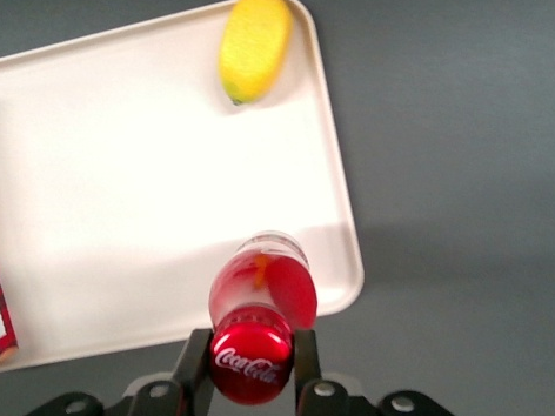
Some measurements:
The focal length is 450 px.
**Question:** The surface at (89, 346) and the surface at (401, 55): distance (centimetres)? Roughly is fine. Digits only.
**Answer:** 37

**Question:** How much farther from the viewer is the surface at (167, 234) than the surface at (211, 303) (centimetres)? Roughly is fine. Digits only.
**Answer:** 20

**Question:** Which is closer: the surface at (89, 346), the surface at (546, 48)?
**Answer:** surface at (546, 48)

**Question:** Find the depth of the surface at (338, 87). Give it in centimetres. Roughly is fine. Digits only.
**Answer:** 37

**Question:** Depth of the surface at (401, 55) from the viewer (centimetres)? Roughly is fine. Digits only.
**Answer:** 36

**Question:** From the camera's point of view, is the surface at (91, 299) more than 20 centimeters away?
**Answer:** yes

**Question:** what's the real distance the surface at (546, 48) to the surface at (91, 299)
Give it in centimetres. Roughly is fine. Digits only.
**Answer:** 43

